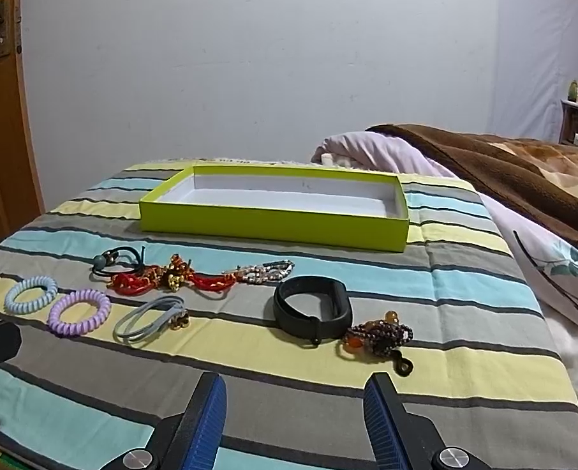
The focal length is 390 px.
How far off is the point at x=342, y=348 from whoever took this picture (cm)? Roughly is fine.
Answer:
around 25 centimeters
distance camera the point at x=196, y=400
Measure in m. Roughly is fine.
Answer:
around 0.10 meters
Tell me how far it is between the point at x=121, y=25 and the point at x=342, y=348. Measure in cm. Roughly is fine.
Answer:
around 141 centimeters
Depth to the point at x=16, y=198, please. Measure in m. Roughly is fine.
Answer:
around 1.00 meters
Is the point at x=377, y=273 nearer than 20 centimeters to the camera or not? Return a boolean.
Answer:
false
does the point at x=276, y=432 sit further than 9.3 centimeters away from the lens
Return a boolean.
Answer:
true
